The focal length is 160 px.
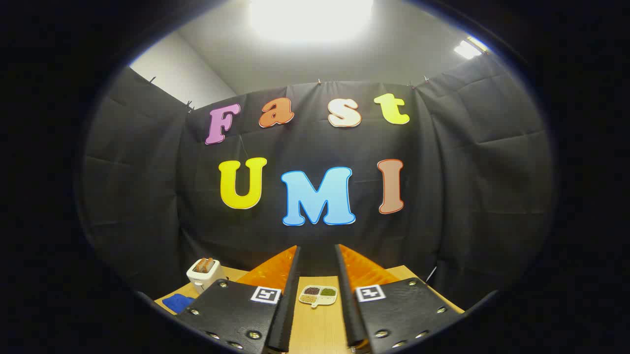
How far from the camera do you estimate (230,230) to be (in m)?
0.669

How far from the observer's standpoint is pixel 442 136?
606 mm

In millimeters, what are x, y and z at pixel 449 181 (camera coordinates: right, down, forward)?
(646, 9, 588)

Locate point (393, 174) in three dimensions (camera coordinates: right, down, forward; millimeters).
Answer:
(334, -27, 664)

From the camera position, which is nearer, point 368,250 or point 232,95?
point 368,250

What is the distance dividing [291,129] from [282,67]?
3.911 ft

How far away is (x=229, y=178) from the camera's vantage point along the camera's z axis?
0.680 meters

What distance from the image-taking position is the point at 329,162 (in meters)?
0.676

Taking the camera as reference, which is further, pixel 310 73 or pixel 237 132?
pixel 310 73

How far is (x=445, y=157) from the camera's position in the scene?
1.973 ft

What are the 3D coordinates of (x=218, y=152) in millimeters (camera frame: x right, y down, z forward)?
(-525, -163, 689)

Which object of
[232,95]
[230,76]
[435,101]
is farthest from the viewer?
[232,95]

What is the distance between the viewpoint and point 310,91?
2.287ft

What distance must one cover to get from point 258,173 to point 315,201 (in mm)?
294

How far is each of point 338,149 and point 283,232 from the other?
0.493 metres

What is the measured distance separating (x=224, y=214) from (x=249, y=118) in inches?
22.39

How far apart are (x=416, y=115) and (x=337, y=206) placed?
692mm

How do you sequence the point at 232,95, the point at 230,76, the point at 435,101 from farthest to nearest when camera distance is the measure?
the point at 232,95
the point at 230,76
the point at 435,101

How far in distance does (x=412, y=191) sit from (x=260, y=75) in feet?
6.040

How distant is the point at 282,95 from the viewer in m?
0.701

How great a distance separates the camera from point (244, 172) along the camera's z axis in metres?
0.685

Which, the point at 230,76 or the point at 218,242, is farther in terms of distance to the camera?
the point at 230,76

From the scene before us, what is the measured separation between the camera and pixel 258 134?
2.261 ft
